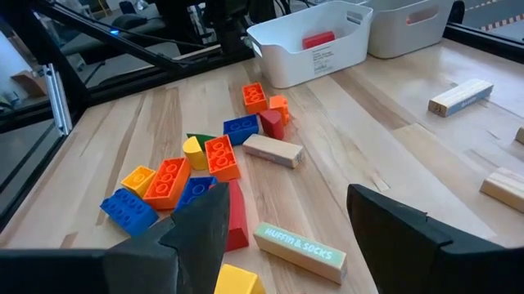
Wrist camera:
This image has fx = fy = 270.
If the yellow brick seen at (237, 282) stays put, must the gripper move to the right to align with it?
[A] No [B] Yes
A
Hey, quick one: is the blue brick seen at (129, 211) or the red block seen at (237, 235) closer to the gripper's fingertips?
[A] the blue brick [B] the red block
B
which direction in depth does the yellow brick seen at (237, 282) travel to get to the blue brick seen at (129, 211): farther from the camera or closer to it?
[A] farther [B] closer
A
